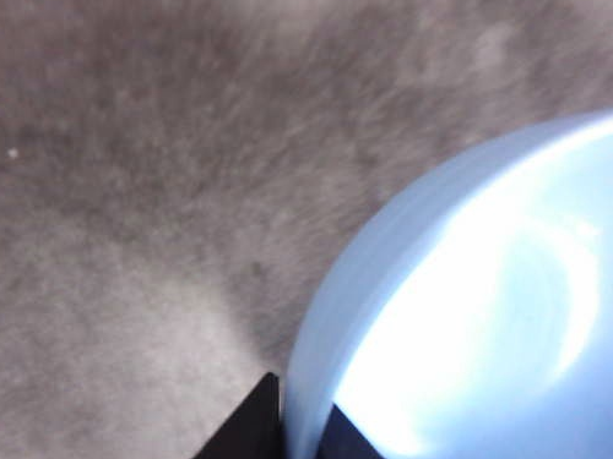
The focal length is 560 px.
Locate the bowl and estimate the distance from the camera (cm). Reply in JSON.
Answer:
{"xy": [499, 365], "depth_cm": 16.2}

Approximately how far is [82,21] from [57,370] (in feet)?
0.28

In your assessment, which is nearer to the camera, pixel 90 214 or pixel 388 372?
pixel 90 214

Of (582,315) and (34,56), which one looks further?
(582,315)

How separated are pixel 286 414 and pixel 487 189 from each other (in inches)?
2.07

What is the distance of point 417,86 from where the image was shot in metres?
0.15

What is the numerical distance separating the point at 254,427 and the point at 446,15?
0.376 ft

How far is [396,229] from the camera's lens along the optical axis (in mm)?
95

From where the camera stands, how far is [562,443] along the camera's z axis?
0.16m

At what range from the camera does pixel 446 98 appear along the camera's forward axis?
0.508ft

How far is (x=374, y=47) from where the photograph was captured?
0.14 meters

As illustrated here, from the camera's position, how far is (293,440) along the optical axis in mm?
91

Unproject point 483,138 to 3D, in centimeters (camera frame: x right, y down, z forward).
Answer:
(5.0, -2.6, 16.2)

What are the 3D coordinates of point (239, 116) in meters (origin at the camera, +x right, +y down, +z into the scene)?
(-0.016, -0.028, 0.138)

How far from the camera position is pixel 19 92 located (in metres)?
0.12

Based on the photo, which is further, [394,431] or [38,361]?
[394,431]

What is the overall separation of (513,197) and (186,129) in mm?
83

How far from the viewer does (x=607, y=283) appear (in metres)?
0.15
